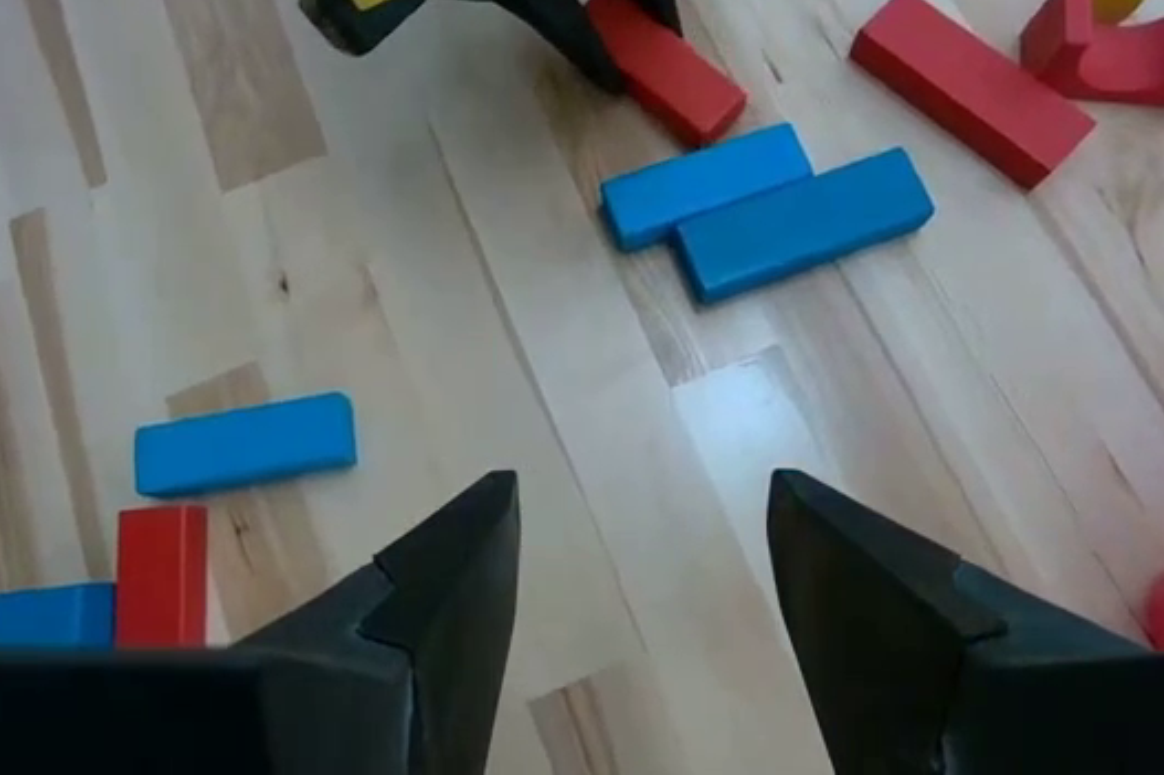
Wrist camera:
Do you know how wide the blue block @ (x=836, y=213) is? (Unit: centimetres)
about 3.0 cm
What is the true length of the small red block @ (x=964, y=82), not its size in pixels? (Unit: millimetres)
about 88 mm
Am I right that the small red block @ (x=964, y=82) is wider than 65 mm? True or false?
false
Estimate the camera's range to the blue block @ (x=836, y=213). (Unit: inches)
about 10.2 in
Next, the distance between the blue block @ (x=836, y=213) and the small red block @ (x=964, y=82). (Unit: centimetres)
about 7.5 cm
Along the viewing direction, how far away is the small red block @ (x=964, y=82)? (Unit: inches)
about 10.6 in
